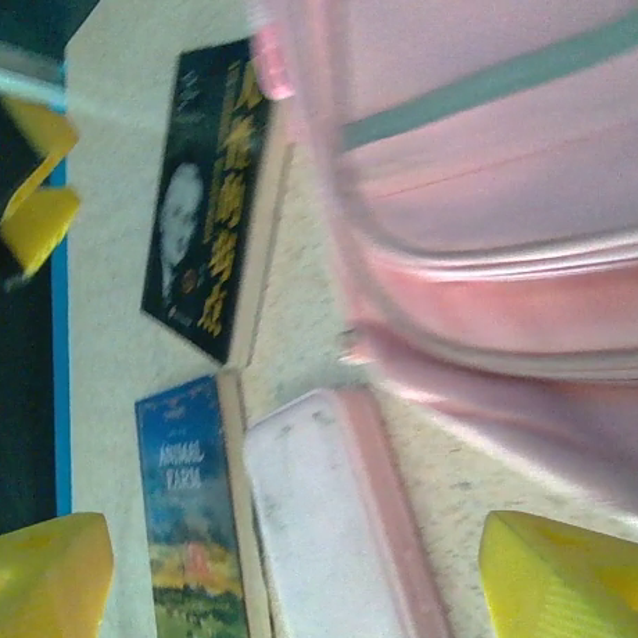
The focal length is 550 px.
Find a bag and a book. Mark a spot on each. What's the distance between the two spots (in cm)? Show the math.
Bag: at (520, 158), depth ≈ 14.6 cm
Book: at (226, 151), depth ≈ 36.4 cm
Offset across the image ≈ 12.9 cm
Depth offset = 36.4 − 14.6 = 21.8 cm
Total distance = √(offset across the image² + depth offset²) = √(12.9² + 21.8²) = 25.3 cm
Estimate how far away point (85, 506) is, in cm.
61.1
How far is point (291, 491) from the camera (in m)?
0.29
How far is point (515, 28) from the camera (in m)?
0.15
